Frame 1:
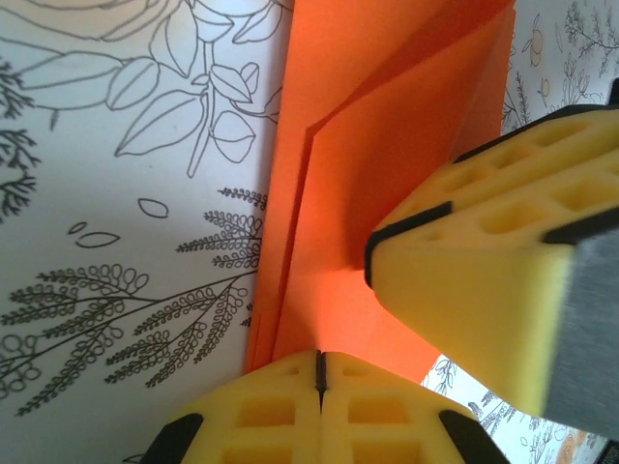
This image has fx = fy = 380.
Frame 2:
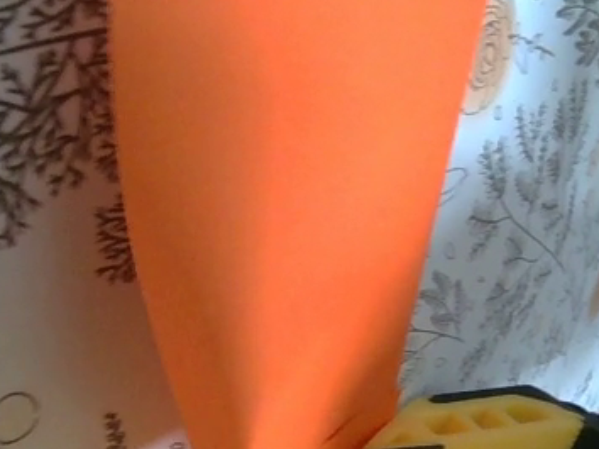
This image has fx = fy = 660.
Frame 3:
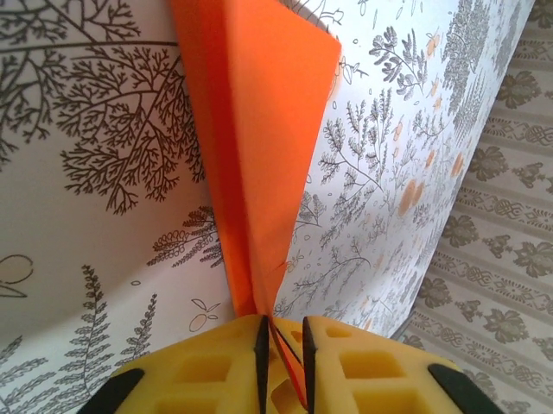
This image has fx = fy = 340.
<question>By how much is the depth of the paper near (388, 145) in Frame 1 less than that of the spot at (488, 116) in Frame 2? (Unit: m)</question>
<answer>0.072</answer>
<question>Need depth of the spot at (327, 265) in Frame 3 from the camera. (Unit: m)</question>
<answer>0.225</answer>
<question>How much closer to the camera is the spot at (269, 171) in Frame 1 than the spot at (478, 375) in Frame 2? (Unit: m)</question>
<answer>0.140</answer>
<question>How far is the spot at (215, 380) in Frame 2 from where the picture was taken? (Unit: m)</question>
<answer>0.089</answer>
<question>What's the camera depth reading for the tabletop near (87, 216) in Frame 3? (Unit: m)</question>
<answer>0.084</answer>
